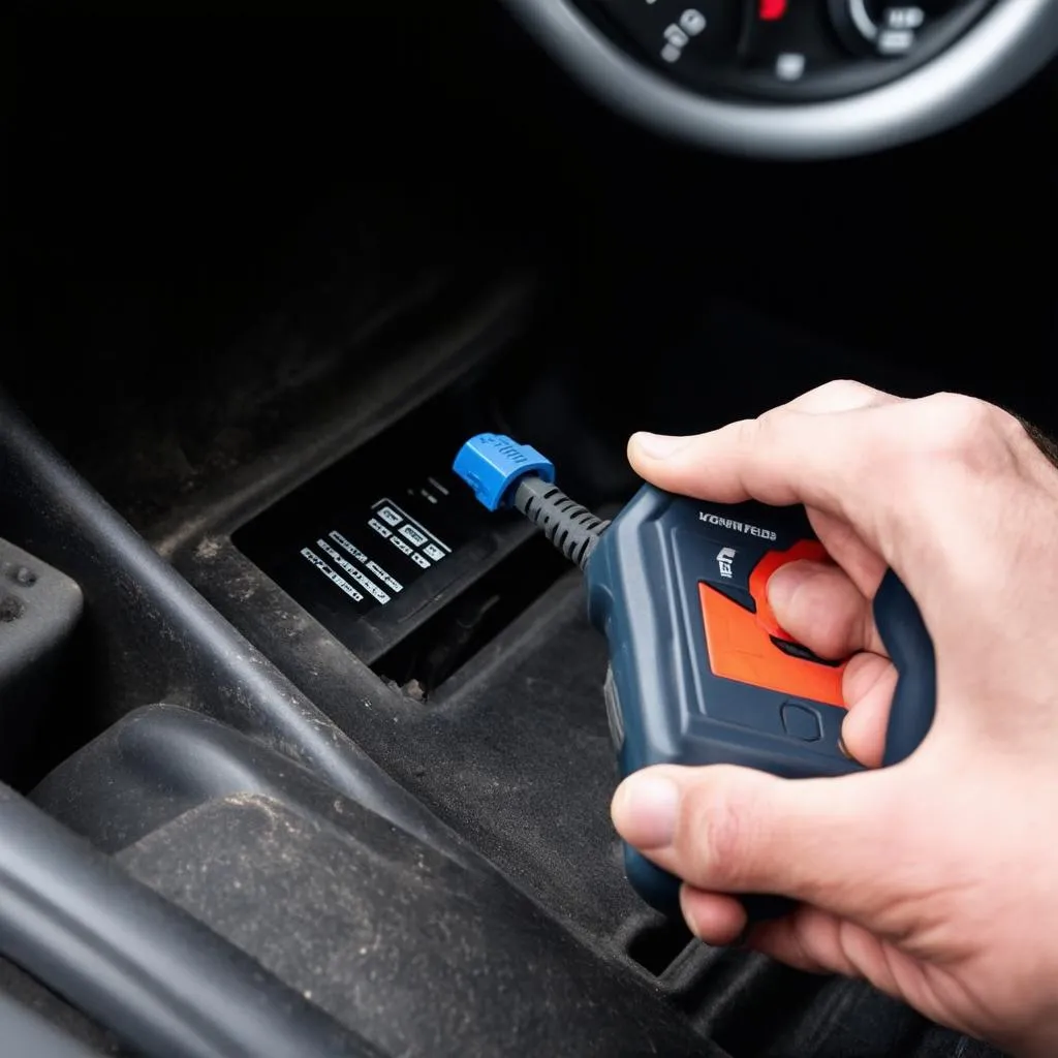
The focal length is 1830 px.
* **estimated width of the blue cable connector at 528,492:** 15 mm
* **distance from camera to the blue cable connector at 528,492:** 446 mm
